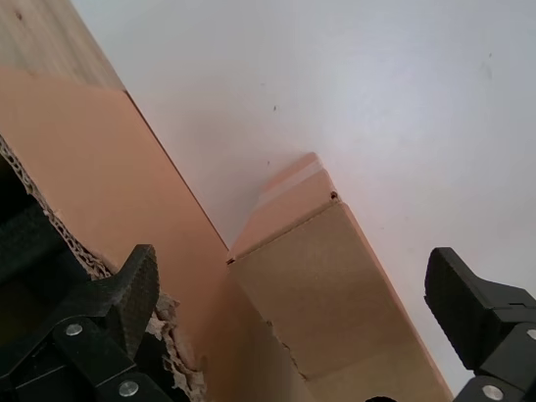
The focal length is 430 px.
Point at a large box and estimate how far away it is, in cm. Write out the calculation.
Pixel: (308, 272)
Endpoints: (285, 346), (389, 282)
Size in pixels = √((389 - 285)² + (346 - 282)²) = 122 px
True size ≈ 4.5 cm
Depth = focal length × true size / size in pixels = 430 × 4.5 / 122 = 15.9 cm
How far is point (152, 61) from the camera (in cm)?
30.7
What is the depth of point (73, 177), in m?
0.21
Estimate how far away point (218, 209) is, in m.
0.35
